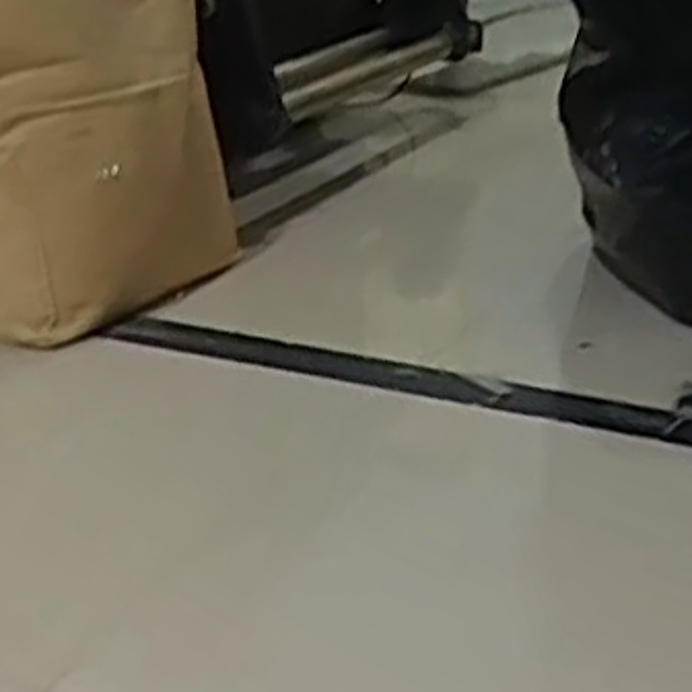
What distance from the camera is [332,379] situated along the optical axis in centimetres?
134.4

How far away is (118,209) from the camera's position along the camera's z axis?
1409mm

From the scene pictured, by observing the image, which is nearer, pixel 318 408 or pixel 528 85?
pixel 318 408

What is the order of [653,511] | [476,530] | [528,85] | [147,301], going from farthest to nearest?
[528,85]
[147,301]
[476,530]
[653,511]

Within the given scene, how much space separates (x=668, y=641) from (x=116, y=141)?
786mm

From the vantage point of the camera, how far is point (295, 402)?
1371mm

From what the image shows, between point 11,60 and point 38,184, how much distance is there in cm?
12.8

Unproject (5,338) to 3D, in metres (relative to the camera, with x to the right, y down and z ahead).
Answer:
(-0.374, -0.008, 1.370)

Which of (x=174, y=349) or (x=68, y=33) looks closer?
(x=68, y=33)

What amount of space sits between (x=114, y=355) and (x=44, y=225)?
0.164 metres

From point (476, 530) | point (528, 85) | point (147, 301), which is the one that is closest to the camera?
point (476, 530)

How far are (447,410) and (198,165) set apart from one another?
1.456ft

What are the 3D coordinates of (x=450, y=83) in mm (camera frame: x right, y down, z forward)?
(199, -501, 2389)

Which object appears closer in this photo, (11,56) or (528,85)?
(11,56)

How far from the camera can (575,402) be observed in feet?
4.172

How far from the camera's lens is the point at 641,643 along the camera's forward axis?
4.132 ft

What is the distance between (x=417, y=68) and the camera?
228.6 centimetres

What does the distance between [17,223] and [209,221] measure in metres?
0.281

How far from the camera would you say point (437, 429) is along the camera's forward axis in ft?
4.306

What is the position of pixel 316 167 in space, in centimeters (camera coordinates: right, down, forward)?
(-5.3, -32.0, 224.6)

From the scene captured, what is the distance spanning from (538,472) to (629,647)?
8.25 inches

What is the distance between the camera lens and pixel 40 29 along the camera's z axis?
1.252 meters

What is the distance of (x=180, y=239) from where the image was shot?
1515 mm
